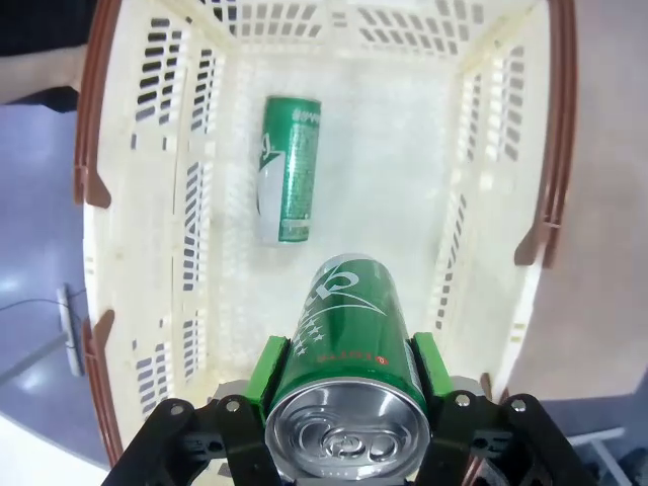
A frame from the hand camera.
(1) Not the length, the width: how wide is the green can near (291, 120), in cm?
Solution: Approx. 4.8 centimeters.
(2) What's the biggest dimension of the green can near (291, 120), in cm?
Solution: Approx. 12.5 centimeters.
